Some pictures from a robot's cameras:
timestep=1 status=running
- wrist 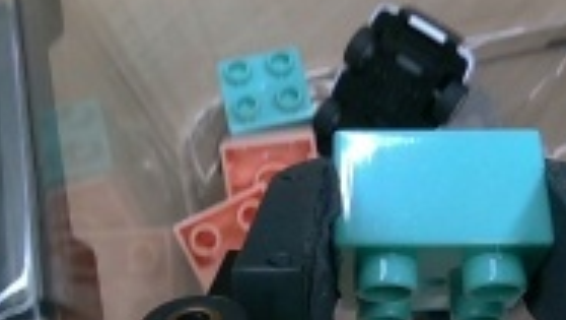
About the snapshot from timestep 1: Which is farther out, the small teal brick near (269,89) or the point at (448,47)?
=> small teal brick near (269,89)
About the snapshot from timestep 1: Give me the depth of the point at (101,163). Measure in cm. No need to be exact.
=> 17
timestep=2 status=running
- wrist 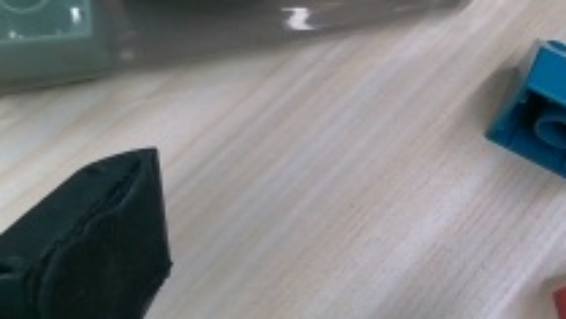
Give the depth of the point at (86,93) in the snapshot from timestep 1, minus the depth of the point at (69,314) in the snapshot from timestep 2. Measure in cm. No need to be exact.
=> 11
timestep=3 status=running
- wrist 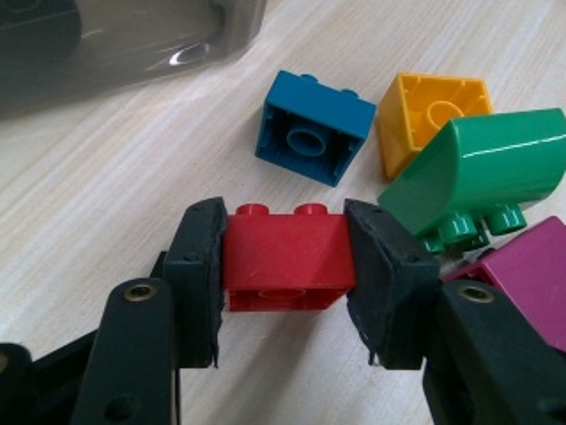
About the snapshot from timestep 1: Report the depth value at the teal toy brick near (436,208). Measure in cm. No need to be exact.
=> 9
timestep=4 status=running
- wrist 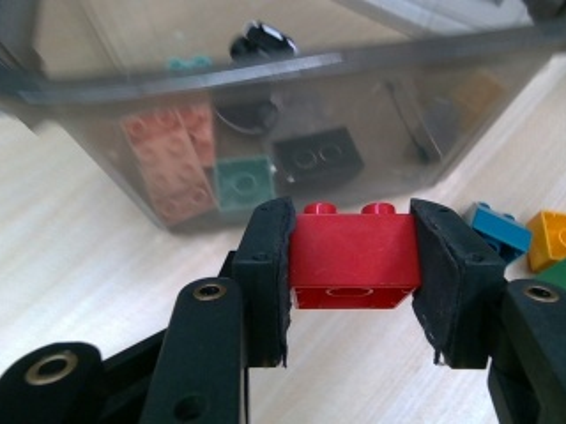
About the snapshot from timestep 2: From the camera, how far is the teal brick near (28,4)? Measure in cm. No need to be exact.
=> 15
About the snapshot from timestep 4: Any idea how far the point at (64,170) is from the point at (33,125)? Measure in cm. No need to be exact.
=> 15
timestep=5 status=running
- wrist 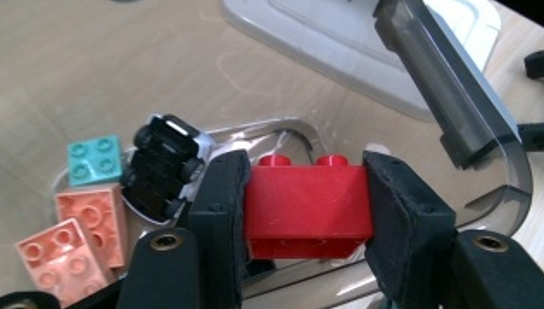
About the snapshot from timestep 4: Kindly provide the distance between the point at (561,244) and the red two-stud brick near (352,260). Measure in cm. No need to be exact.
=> 18
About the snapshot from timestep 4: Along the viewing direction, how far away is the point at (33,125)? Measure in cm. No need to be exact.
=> 12
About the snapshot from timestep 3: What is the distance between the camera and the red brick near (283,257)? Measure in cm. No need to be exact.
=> 9
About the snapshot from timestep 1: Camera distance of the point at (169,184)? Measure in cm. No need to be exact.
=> 25
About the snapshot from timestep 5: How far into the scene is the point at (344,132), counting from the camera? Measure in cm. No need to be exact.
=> 30
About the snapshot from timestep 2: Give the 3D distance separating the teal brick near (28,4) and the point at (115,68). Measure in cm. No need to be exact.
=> 3
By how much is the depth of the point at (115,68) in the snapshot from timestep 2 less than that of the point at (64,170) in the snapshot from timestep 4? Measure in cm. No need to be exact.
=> 9
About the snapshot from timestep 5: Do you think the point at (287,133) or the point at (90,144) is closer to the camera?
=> point at (90,144)
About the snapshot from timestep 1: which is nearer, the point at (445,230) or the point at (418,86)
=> point at (445,230)
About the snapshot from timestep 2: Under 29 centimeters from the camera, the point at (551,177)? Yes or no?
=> Yes.
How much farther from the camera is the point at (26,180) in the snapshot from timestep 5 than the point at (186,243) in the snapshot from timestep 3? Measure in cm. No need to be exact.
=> 15
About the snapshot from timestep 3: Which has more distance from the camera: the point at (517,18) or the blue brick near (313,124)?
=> point at (517,18)
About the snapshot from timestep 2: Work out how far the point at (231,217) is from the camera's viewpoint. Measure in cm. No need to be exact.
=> 16
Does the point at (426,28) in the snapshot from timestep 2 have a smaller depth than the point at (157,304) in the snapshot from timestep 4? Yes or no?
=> Yes.
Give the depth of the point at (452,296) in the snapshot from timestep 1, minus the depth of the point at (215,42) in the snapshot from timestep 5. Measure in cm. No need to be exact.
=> -13
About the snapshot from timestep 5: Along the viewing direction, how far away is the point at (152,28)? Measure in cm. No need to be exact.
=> 20
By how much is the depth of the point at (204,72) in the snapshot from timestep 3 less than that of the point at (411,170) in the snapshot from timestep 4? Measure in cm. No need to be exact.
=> 6
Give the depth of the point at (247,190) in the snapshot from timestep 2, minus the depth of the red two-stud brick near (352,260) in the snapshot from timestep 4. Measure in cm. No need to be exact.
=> 7
